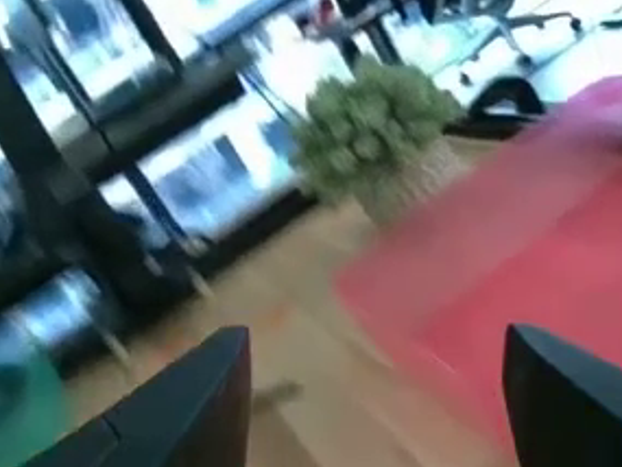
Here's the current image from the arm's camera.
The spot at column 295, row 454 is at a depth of 433 millimeters.
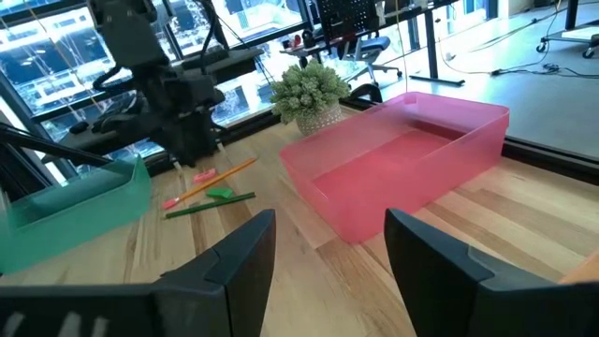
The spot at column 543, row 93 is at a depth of 2368 millimeters.
